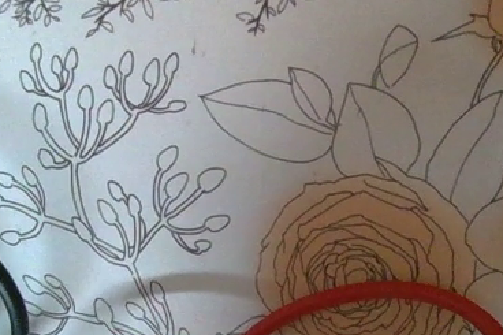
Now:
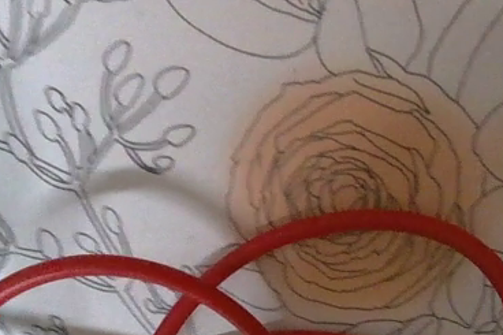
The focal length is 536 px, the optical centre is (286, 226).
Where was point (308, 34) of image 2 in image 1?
[325, 144]
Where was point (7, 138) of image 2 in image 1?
[73, 221]
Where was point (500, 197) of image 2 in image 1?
[489, 282]
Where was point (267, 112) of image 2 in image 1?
[291, 206]
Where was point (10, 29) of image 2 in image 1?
[81, 133]
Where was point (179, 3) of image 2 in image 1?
[220, 117]
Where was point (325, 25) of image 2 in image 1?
[340, 137]
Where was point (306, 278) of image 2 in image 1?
out of view
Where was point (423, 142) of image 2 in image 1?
[422, 234]
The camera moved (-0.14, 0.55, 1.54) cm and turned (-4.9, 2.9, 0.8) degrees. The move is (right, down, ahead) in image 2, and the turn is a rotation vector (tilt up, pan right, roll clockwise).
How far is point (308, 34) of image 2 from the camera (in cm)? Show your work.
In image 1: (325, 144)
Lens distortion: small
Corrected for the turn = (325, 144) rotated by (4.9, -2.9, -0.8) degrees = (297, 96)
Disparity in y = 96 - 34 = 62 px
Pixels from centre = 96 - 226 = -130 px
Depth = (focal length * move down - pixels from centre * move ahead) / disparity = (536 * 0.55 - (-130) * 1.54) / 62 = (294.8 - (-200.2)) / 62 = 495 / 62 = 8.0 cm
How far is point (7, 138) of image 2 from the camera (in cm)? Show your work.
In image 1: (73, 221)
Lens distortion: small
Corrected for the turn = (73, 221) rotated by (4.9, -2.9, -0.8) degrees = (40, 178)
Disparity in y = 178 - 138 = 40 px
Pixels from centre = 178 - 226 = -48 px
Depth = (focal length * move down - pixels from centre * move ahead) / disparity = (536 * 0.55 - (-48) * 1.54) / 40 = (294.8 - (-73.92)) / 40 = 368.72 / 40 = 9.2 cm
